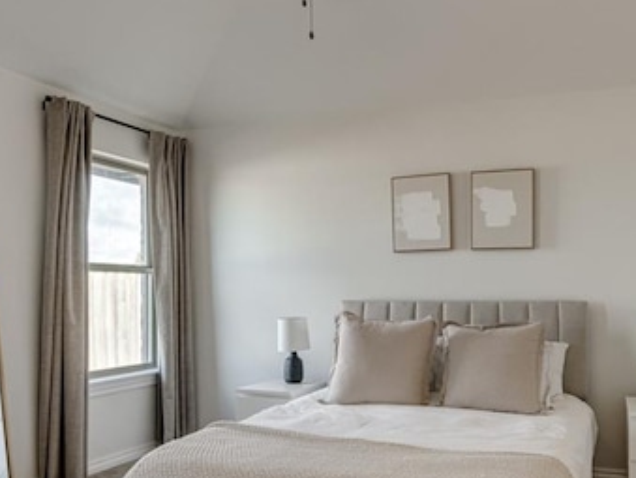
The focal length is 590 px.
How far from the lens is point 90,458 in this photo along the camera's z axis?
14.0 ft

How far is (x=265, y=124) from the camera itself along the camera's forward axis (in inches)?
194

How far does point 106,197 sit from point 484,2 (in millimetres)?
2985

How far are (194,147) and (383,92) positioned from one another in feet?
5.76

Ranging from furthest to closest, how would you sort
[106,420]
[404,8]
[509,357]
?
[106,420]
[404,8]
[509,357]

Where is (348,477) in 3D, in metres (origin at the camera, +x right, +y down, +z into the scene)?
(0.11, 0.86, 2.08)

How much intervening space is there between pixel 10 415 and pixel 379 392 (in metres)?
2.26

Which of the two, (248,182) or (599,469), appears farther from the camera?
(248,182)

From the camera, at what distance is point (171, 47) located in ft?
14.1

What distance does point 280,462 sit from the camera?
226 cm

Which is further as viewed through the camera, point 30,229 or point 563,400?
point 30,229

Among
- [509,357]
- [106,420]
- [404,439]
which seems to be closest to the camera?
[404,439]

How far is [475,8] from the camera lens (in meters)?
3.59

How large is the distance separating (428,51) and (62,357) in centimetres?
306

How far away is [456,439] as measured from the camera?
2495 millimetres

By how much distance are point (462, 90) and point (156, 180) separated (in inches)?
95.2

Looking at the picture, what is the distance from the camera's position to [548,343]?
3.52 m

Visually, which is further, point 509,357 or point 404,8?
point 404,8

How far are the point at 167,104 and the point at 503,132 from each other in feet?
8.32

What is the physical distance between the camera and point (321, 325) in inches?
179

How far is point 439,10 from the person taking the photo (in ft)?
12.0

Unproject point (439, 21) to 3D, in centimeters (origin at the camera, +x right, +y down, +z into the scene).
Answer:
(77, -133, 373)

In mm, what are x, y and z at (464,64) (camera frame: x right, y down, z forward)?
(973, -1134, 3914)
